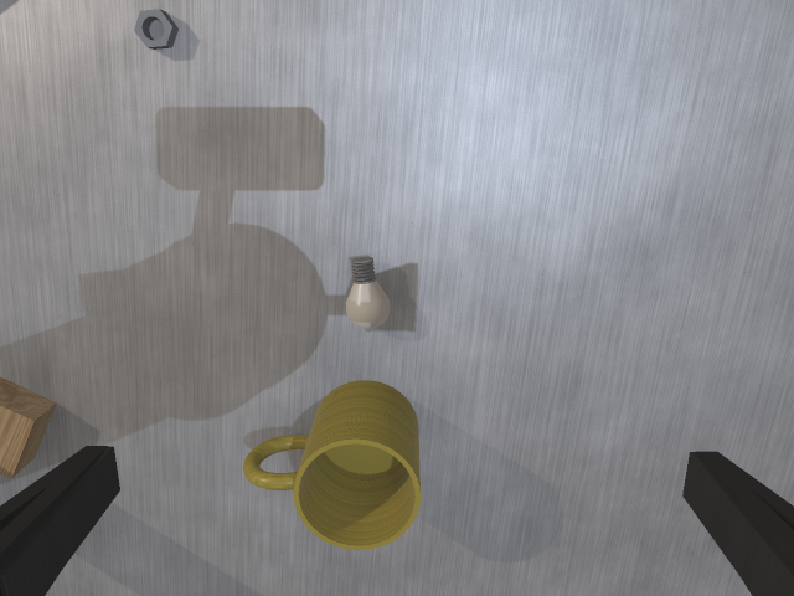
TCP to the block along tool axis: 10 inches.
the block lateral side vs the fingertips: Left.
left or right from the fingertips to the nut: Left.
